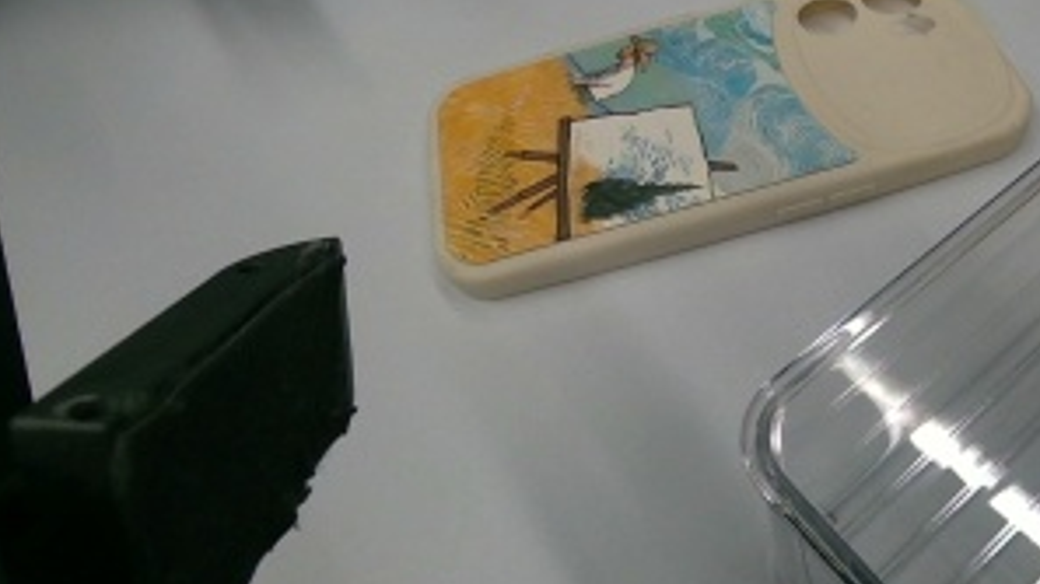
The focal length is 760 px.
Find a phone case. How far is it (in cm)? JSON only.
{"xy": [775, 110], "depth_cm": 21.6}
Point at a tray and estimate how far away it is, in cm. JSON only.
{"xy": [964, 515], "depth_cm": 15.5}
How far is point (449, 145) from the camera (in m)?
0.230
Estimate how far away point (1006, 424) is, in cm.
16.4
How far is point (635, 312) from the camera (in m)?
0.197
